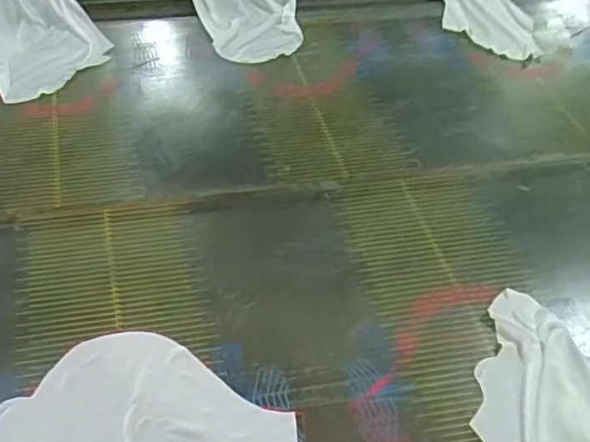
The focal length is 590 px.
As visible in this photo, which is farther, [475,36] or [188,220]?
[475,36]

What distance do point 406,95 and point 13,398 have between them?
0.929 metres

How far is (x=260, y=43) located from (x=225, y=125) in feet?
0.923

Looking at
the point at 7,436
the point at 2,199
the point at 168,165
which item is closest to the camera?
the point at 7,436

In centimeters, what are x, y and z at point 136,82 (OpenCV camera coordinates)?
(-32.0, -27.8, 117.4)

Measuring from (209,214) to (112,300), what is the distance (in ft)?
0.702

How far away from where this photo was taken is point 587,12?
1.623 metres

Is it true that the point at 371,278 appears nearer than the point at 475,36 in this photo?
Yes

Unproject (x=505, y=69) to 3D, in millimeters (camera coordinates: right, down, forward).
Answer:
(427, -310, 1336)

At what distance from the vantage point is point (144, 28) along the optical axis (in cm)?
130.4

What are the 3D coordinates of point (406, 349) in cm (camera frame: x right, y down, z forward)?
(15.0, 17.8, 83.7)

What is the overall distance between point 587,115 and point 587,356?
20.67 inches

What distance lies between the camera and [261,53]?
1.282 meters

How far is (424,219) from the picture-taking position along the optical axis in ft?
3.409

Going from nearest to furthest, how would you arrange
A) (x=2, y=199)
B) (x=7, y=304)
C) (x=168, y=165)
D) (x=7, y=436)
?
(x=7, y=436) → (x=7, y=304) → (x=2, y=199) → (x=168, y=165)

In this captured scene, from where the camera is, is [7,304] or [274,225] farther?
[274,225]

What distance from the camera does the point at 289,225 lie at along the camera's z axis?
3.132ft

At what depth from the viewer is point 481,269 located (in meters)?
0.990

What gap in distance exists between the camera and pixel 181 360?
77.4cm

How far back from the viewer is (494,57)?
4.481 feet

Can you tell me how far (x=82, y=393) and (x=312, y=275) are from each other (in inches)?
15.23

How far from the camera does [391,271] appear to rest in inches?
37.09

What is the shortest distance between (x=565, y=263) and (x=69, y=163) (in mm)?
870
